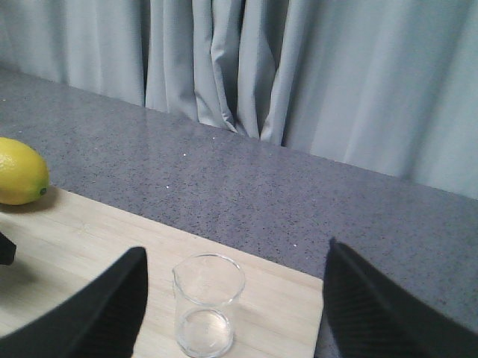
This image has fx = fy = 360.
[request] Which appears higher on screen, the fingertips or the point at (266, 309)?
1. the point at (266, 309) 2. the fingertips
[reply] 2.
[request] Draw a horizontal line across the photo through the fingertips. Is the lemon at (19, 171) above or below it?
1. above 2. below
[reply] 1.
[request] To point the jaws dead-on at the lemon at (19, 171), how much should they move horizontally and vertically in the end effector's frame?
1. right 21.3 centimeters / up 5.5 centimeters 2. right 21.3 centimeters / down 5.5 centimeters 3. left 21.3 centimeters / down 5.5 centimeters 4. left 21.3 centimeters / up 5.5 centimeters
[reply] 3.
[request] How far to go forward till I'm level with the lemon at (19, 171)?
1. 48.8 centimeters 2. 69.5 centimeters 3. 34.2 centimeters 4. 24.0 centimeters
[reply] 4.
